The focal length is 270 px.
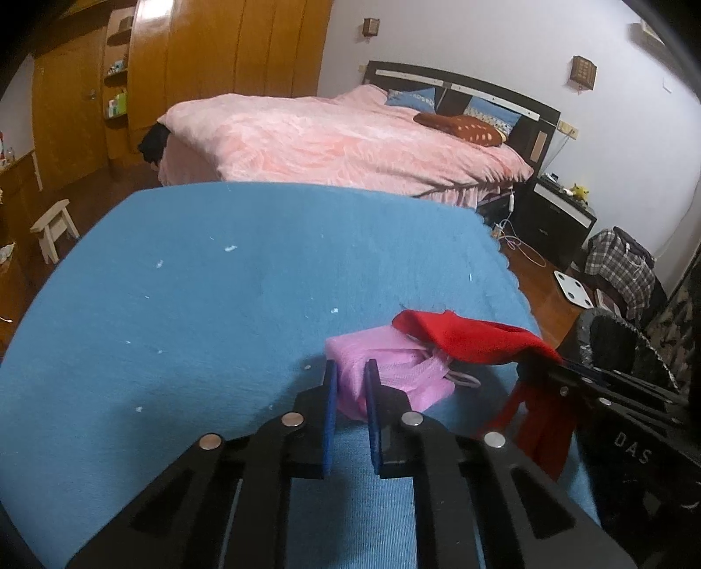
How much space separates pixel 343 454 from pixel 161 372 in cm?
12.9

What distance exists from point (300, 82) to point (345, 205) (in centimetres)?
334.1

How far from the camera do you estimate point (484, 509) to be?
48 mm

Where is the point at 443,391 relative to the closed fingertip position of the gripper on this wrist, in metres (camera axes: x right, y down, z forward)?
(0.057, 0.022, 0.019)

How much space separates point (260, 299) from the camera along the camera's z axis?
0.665 feet

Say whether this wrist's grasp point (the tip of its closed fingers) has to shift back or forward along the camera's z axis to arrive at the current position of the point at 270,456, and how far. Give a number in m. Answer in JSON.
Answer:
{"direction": "back", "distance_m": 0.071}

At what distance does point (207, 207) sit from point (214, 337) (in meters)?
0.209

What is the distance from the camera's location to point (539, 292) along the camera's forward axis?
1171 millimetres

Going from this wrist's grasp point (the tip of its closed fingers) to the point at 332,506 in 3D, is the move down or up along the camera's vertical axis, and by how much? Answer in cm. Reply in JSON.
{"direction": "down", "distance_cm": 7.3}

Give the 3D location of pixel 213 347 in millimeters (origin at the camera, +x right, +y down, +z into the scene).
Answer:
(-94, 34, 164)

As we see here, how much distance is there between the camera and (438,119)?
1264 mm

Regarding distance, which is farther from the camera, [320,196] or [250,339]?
[320,196]

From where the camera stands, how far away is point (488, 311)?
235 mm

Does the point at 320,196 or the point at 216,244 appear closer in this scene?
the point at 216,244

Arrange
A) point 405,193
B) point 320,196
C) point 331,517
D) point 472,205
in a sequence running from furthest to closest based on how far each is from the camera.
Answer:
point 472,205 → point 405,193 → point 320,196 → point 331,517

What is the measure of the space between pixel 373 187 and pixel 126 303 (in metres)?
0.531

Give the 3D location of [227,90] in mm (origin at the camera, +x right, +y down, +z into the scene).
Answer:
(-1303, -2201, 1979)

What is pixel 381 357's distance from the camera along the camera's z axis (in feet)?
0.441

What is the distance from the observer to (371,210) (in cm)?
34.0

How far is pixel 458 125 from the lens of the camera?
1.187 metres

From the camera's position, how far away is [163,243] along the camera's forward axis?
0.233m

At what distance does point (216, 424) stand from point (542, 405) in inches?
7.48

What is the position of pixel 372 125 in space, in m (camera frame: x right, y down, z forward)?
(0.076, -0.614, 0.811)

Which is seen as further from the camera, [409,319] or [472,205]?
[472,205]

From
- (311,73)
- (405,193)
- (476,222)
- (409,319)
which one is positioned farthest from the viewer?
(311,73)

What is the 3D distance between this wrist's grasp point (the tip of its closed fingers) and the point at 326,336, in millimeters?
61

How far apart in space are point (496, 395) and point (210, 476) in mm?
191
